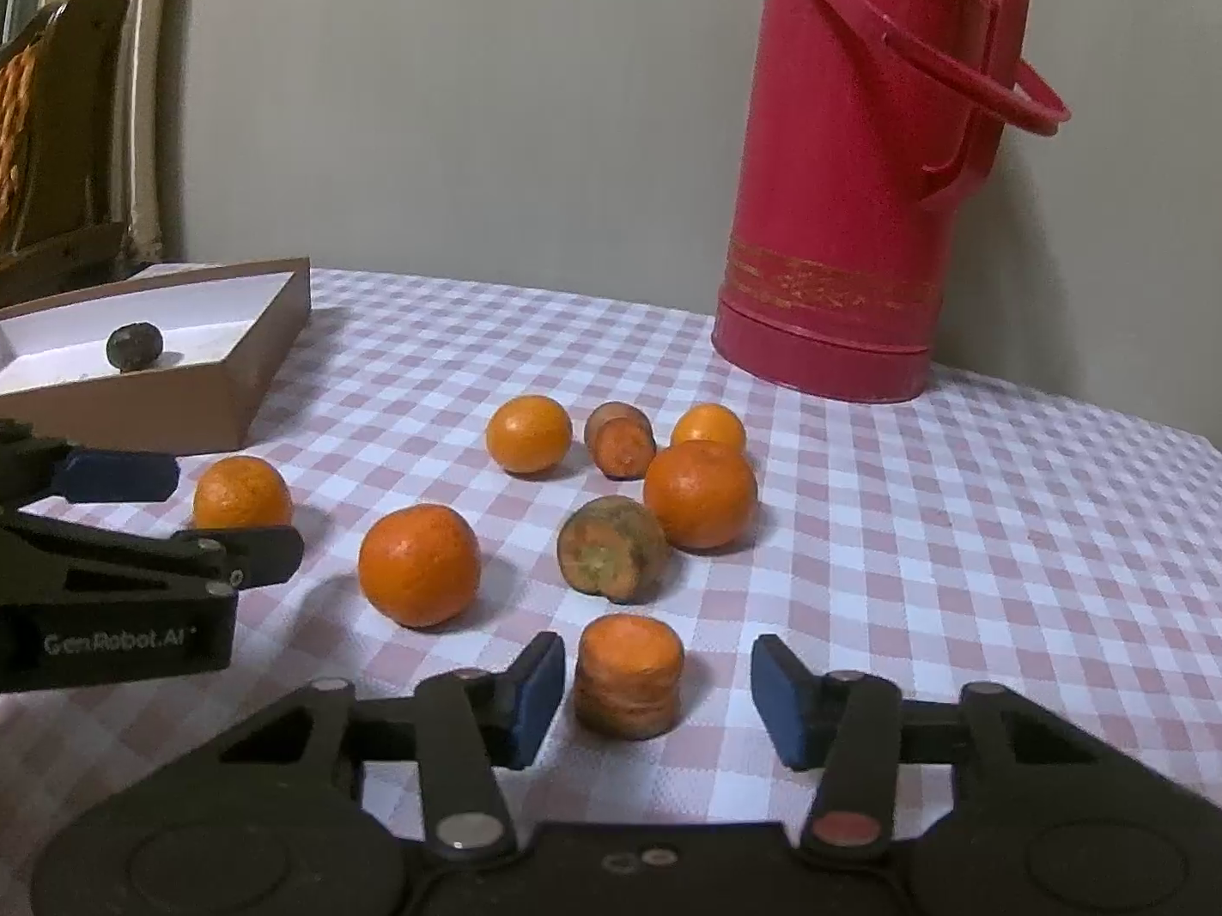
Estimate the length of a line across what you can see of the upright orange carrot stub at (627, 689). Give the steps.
Physical span: about 3.4 cm
Opposite edges: (624, 740), (633, 615)
Span in pixels = sqrt((633 - 624)^2 + (740 - 615)^2) = 125 px
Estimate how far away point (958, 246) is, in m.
0.444
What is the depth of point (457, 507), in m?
0.245
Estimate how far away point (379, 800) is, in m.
0.132
